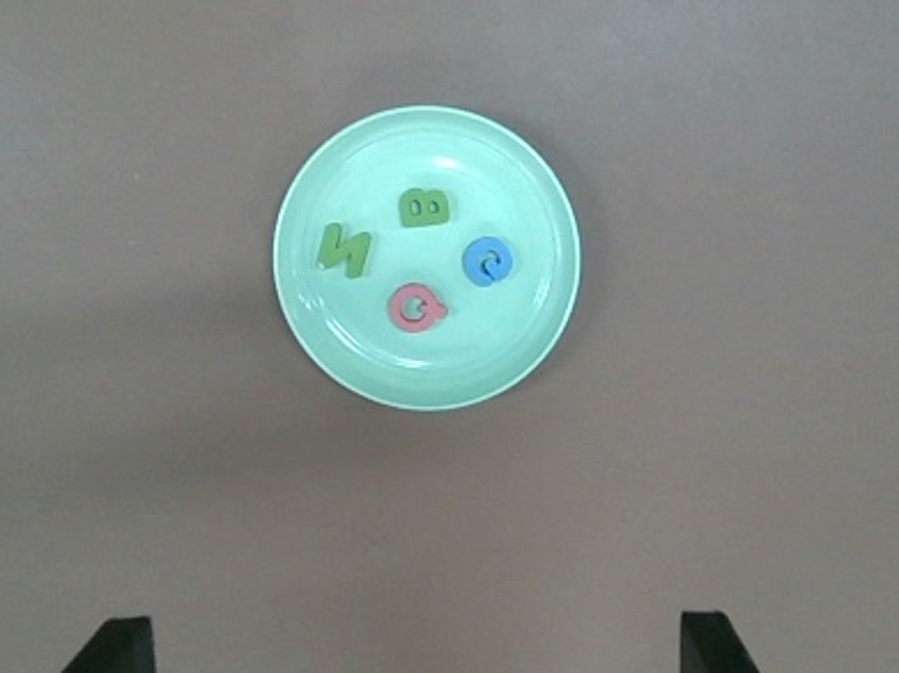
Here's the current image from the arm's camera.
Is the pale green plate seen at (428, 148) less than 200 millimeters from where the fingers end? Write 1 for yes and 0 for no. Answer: 0
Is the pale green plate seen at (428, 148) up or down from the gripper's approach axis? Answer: up
